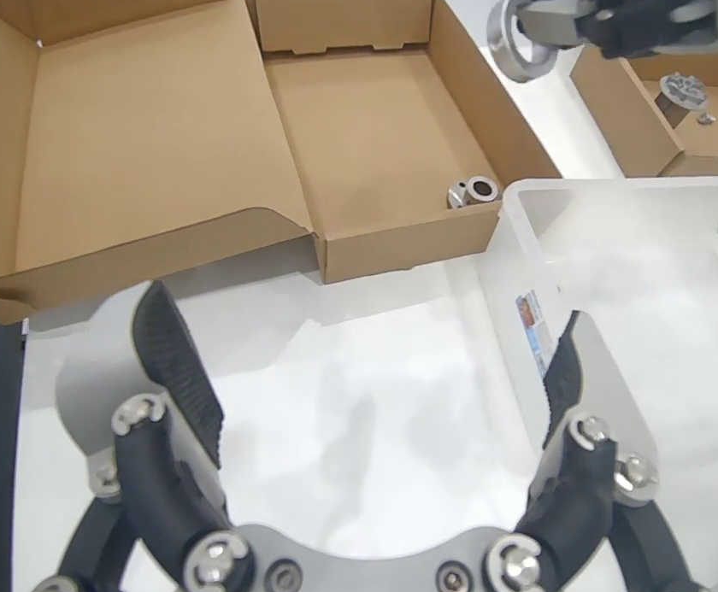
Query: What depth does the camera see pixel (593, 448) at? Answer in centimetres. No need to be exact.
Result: 8 cm
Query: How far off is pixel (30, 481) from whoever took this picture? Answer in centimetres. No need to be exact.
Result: 25 cm
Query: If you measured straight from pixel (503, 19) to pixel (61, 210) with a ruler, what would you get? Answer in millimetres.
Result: 323 mm
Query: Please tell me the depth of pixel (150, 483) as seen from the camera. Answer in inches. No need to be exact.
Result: 3 in
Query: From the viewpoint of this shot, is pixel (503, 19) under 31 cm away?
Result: Yes
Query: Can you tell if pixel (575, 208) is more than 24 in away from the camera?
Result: No
